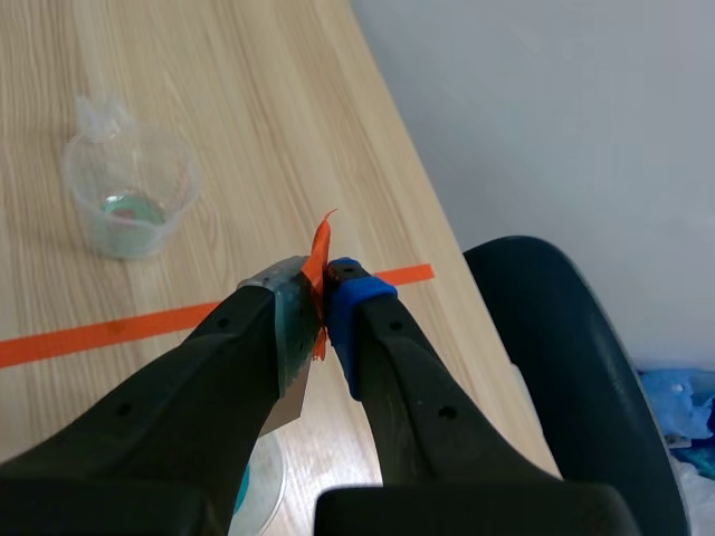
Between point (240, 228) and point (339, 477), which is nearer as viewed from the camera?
point (339, 477)

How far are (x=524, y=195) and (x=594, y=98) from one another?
0.989 ft

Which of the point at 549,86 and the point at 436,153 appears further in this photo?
the point at 436,153

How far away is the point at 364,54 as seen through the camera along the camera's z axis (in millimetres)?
670

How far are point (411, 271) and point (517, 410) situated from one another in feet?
0.69

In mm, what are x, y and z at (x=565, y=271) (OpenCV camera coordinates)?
(265, 8, 574)

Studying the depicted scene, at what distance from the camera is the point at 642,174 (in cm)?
99.3

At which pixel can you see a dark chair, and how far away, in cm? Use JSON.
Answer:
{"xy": [580, 369], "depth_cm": 54.8}

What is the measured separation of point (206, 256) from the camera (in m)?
0.42

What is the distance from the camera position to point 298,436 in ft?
1.28

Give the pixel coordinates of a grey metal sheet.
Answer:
[291, 401]

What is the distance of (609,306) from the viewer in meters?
1.43

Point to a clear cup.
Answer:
[130, 189]

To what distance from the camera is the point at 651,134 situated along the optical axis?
91.0 cm

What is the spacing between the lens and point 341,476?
0.39m

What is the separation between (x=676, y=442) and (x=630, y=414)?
149.4 centimetres

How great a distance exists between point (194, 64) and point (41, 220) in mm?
255

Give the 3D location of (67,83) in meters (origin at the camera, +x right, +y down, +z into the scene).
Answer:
(-0.289, -0.178, 0.420)

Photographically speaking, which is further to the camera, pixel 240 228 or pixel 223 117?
pixel 223 117

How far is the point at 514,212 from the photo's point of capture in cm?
118.4
